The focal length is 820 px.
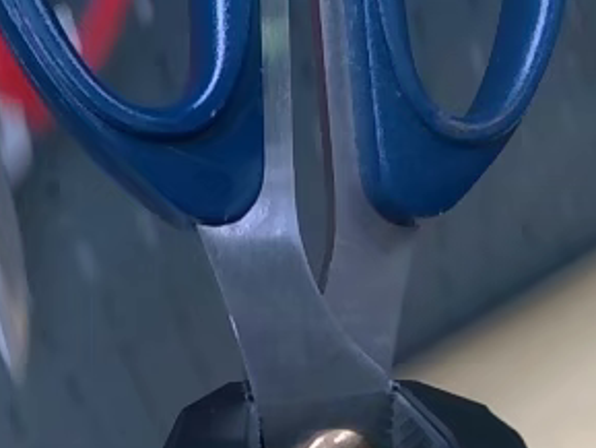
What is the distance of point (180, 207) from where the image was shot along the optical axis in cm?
8.2

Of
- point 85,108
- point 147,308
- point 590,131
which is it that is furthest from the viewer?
point 590,131

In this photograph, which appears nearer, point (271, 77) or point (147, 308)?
point (271, 77)

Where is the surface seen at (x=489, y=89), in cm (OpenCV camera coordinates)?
(2.2, -1.5, 9.9)

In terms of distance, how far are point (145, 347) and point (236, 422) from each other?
0.221 m

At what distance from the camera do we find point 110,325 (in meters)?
0.288

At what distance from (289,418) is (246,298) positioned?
0.014m

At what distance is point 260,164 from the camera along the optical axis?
0.086 meters

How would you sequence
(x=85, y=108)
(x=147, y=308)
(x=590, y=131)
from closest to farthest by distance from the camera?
1. (x=85, y=108)
2. (x=147, y=308)
3. (x=590, y=131)

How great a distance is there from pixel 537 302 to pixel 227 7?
1.096ft

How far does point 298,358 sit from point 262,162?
22mm

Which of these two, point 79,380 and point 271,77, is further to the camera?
point 79,380

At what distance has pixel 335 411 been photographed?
89 mm

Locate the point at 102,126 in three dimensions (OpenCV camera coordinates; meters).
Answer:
(-0.019, -0.009, 0.078)

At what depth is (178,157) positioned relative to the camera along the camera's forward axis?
8.2cm

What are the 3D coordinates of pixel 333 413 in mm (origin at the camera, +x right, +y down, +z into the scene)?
(4, 21, 89)

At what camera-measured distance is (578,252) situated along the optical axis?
40.4 centimetres

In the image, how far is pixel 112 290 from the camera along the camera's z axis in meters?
0.282

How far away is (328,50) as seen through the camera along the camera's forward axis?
0.092 m

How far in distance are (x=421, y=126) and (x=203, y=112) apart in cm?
2.5

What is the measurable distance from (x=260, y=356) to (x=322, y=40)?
35 mm

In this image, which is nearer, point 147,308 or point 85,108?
point 85,108

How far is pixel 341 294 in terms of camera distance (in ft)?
0.296
